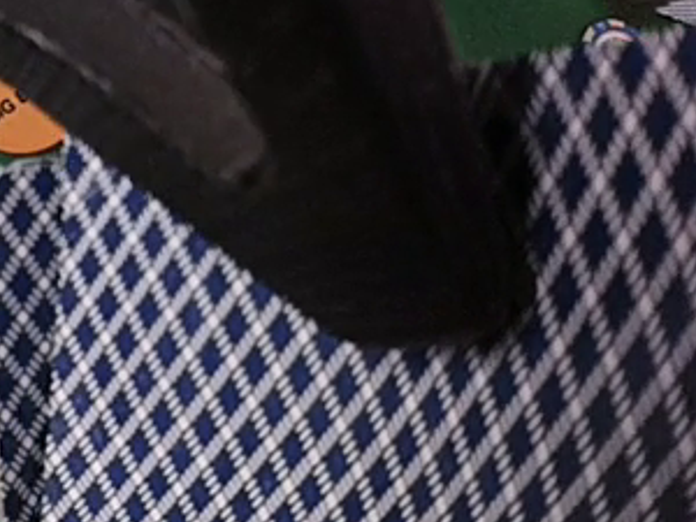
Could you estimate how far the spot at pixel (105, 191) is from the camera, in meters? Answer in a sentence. From where the picture was taken, the spot at pixel (105, 191) is about 0.064 meters away.
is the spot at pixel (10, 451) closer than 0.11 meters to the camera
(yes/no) yes
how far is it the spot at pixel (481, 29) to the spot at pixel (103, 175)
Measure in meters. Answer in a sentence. From the spot at pixel (481, 29) to the spot at pixel (103, 175) it is 0.290 meters.
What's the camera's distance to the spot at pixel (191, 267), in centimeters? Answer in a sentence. In this image, the depth of the spot at pixel (191, 267) is roughly 6.1 centimeters.
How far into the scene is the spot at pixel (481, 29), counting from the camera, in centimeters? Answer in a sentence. The camera is separated from the spot at pixel (481, 29) by 32.8 centimeters.
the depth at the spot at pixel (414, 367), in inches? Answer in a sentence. The spot at pixel (414, 367) is at a depth of 2.1 inches.
